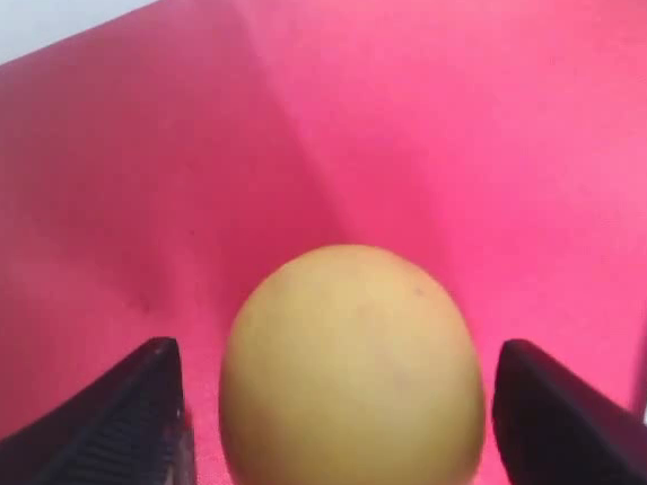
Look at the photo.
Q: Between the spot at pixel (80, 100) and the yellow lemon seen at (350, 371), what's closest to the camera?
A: yellow lemon seen at (350, 371)
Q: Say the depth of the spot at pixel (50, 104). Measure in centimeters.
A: 16.1
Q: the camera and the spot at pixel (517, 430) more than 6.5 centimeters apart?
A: yes
